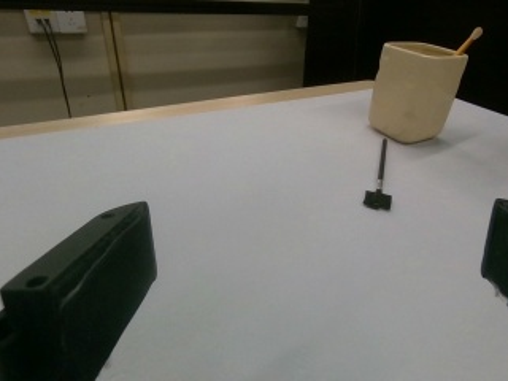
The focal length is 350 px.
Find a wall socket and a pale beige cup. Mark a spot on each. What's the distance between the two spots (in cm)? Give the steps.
Wall socket: pixel (67, 21), depth ~ 118.3 cm
Pale beige cup: pixel (421, 72), depth ~ 39.1 cm
Offset across the image ~ 101.5 cm
Depth offset = 118.3 - 39.1 = 79.2 cm
Total distance = sqrt(offset across the image**2 + depth offset**2) = sqrt(101.5**2 + 79.2**2) = 128.7 cm
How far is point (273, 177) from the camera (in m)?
0.345
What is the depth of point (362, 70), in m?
1.504
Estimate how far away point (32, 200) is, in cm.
27.8
